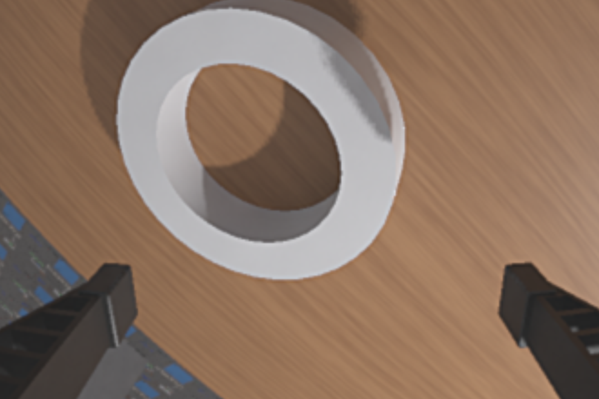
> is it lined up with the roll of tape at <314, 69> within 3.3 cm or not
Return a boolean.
false
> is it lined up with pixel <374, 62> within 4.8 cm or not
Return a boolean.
false
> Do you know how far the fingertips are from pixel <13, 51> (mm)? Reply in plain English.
Pixel <13, 51> sits 205 mm from the gripper's fingertips.
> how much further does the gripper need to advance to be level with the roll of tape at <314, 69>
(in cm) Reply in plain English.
Counting only the direction the gripper points, the roll of tape at <314, 69> is ahead of the jaw tips by 3.9 cm.
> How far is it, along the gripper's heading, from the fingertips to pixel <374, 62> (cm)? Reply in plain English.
In the gripper's forward direction, the gap from the tips to pixel <374, 62> measures 5.4 cm.
